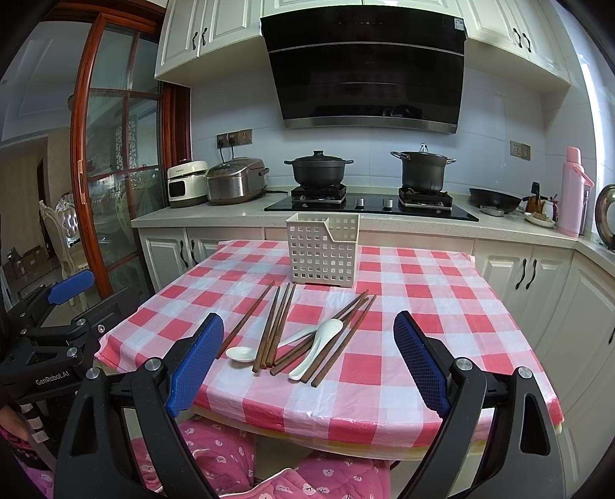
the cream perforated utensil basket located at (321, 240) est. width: 140 mm
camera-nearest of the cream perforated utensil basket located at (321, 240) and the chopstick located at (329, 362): the chopstick
